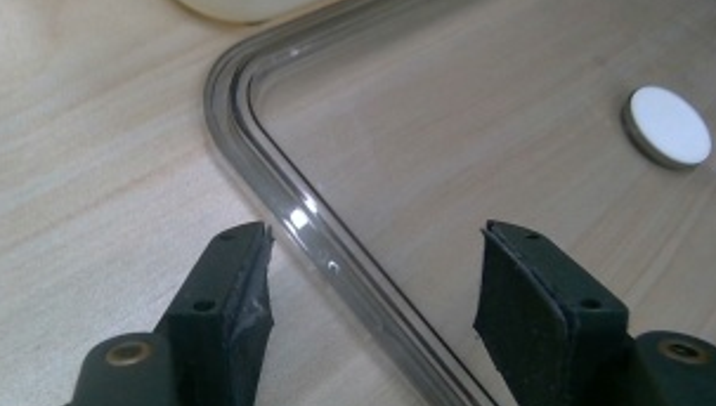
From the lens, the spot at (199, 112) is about 0.142 m away.
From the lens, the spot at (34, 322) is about 0.104 m away.
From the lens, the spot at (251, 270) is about 0.084 m away.
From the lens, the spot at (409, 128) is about 0.166 m away.
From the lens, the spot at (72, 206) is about 0.118 m away.
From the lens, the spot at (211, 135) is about 0.140 m away.
